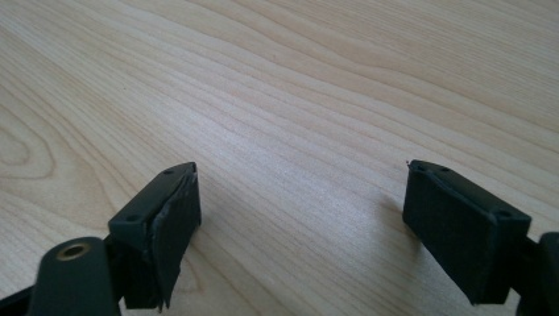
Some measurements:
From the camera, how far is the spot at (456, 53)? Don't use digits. fifteen centimetres
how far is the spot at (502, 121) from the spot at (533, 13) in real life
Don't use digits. nine centimetres
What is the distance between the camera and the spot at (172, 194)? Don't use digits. seven centimetres
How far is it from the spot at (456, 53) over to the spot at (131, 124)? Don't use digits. sixteen centimetres
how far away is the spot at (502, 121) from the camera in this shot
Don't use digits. thirteen centimetres
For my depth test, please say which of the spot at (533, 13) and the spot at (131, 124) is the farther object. the spot at (533, 13)
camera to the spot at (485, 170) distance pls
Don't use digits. twelve centimetres
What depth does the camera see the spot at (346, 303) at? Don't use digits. nine centimetres
